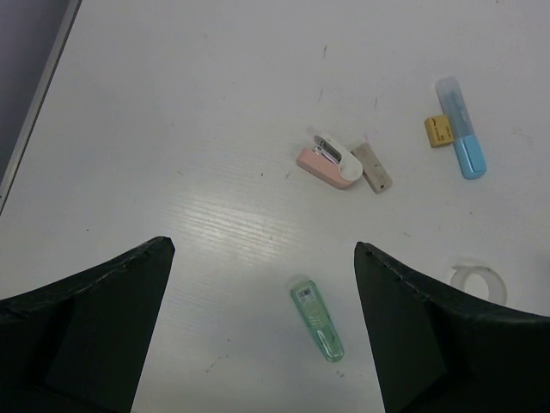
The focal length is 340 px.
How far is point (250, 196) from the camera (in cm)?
36.7
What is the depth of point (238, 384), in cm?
33.7
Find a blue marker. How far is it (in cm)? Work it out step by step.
Position in the image: (470, 157)
Edge pixels: (446, 78), (477, 177)
Apparent size = √((477 − 446)² + (177 − 78)²) = 104 px
Physical size ≈ 11.9 cm
Distance = focal length × physical size ÷ apparent size = 340 × 11.9 ÷ 104 = 38.9 cm
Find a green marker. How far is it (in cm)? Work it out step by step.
Position in the image: (304, 292)
Edge pixels: (296, 278), (339, 359)
Apparent size = √((339 − 296)² + (359 − 278)²) = 92 px
Physical size ≈ 9.0 cm
Distance = focal length × physical size ÷ apparent size = 340 × 9.0 ÷ 92 = 33.3 cm
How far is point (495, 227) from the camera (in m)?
0.366
